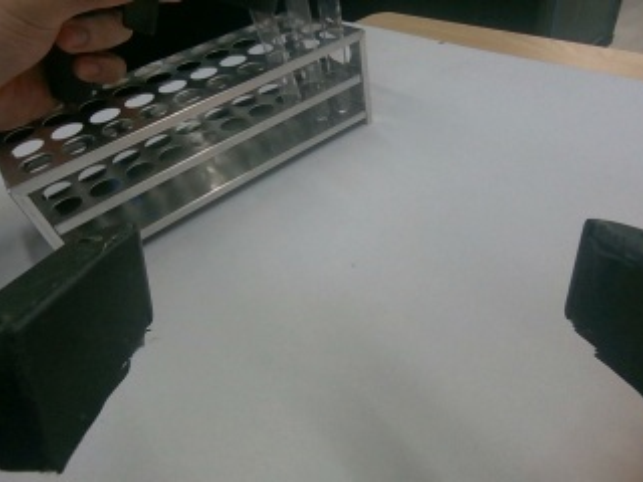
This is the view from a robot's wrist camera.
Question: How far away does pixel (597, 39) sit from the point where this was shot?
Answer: 1638 mm

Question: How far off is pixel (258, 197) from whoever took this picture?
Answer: 305 mm

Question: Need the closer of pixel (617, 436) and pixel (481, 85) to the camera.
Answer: pixel (617, 436)

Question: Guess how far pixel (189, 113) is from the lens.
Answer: 260 mm

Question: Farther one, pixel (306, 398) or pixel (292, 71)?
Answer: pixel (292, 71)

